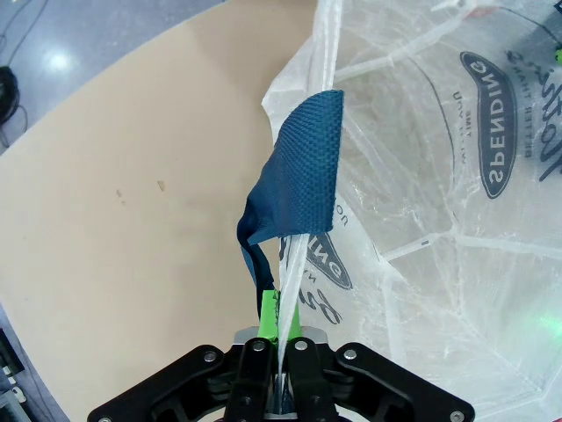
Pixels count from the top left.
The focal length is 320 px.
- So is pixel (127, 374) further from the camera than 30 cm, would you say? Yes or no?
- Yes
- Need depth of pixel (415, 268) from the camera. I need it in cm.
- 37.7 cm
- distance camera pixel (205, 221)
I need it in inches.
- 14.5 in
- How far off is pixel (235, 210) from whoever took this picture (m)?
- 0.368 m
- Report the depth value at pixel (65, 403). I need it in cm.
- 37.8 cm
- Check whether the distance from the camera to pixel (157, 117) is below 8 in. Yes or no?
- No
